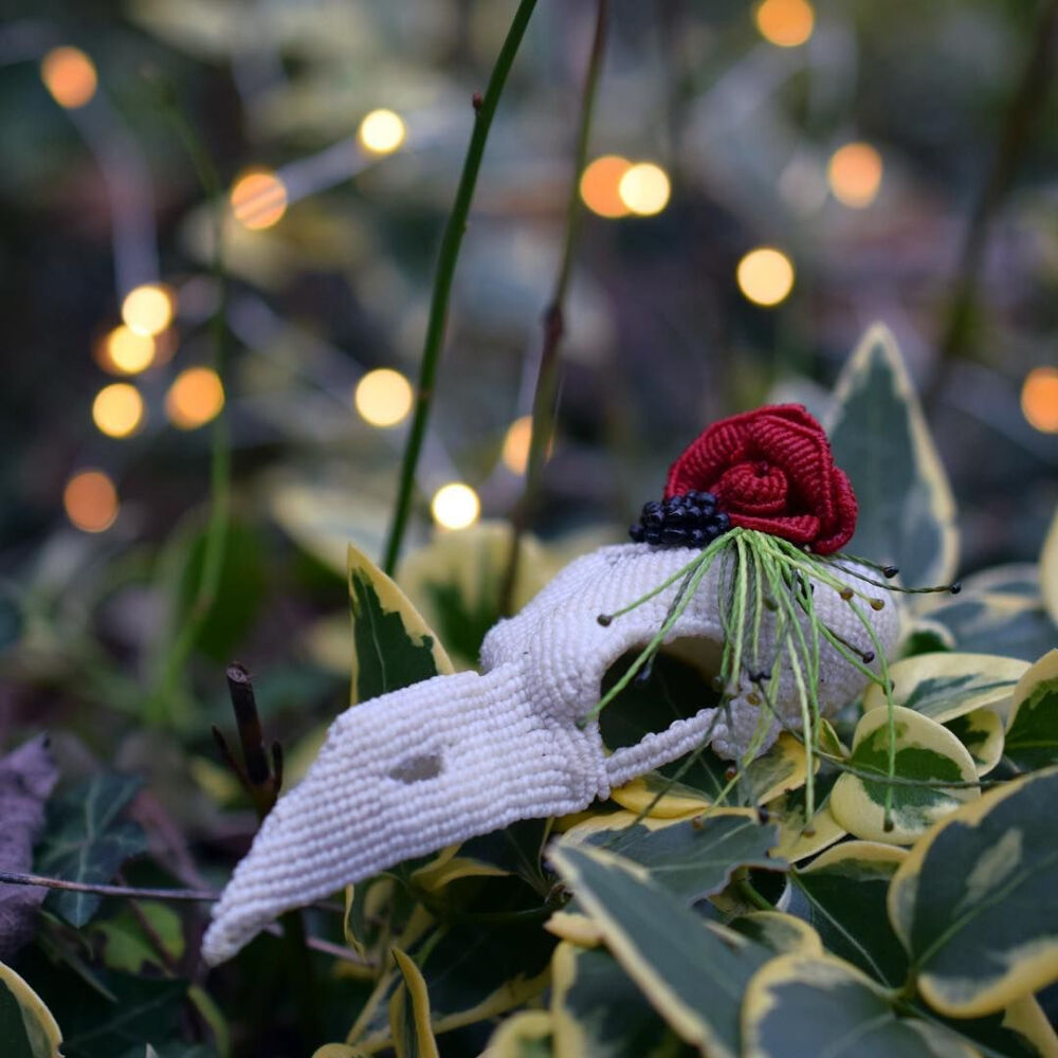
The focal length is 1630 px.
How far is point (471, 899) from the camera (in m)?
0.23
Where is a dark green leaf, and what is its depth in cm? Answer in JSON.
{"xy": [88, 841], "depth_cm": 23.5}
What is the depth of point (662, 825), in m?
0.21
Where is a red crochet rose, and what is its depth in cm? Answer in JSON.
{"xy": [772, 476], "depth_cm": 21.8}
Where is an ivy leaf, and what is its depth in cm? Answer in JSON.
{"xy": [893, 466], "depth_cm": 27.0}
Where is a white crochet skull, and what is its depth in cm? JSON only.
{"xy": [504, 734], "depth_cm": 20.5}
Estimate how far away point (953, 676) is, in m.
0.23
